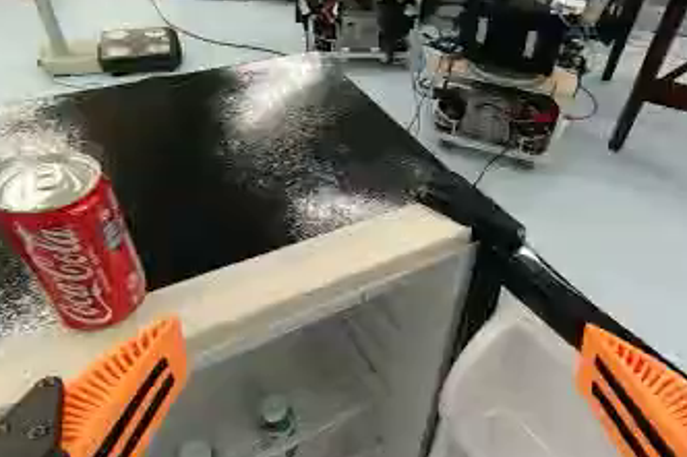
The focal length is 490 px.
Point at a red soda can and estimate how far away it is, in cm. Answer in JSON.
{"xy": [67, 242], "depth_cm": 27.2}
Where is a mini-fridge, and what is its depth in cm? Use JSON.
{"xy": [327, 154], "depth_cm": 48.8}
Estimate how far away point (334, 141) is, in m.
0.506
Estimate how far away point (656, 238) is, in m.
1.646
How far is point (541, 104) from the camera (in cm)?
173.9
